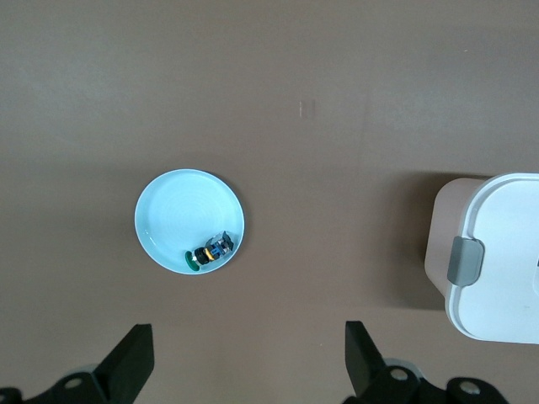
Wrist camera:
Which is the more faraway one, the light blue plate or the white box? Reply in plain English. I think the light blue plate.
